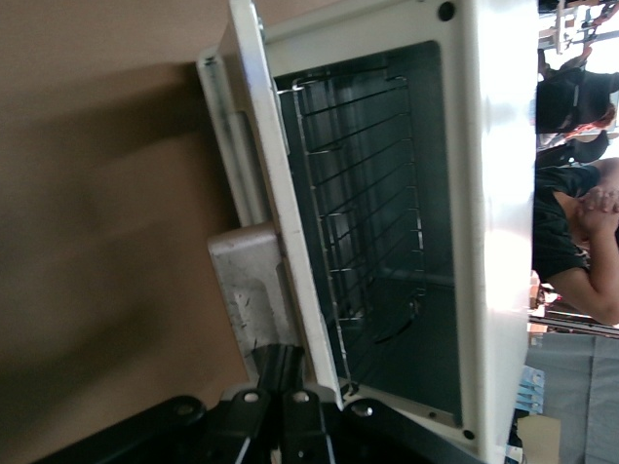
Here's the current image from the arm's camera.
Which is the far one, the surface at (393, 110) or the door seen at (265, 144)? surface at (393, 110)
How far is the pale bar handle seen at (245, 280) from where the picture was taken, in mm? 157
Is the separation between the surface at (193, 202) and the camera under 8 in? no
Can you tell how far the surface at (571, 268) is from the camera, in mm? 1172
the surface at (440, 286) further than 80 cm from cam no
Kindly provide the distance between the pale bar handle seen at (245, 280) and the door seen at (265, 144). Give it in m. 0.061
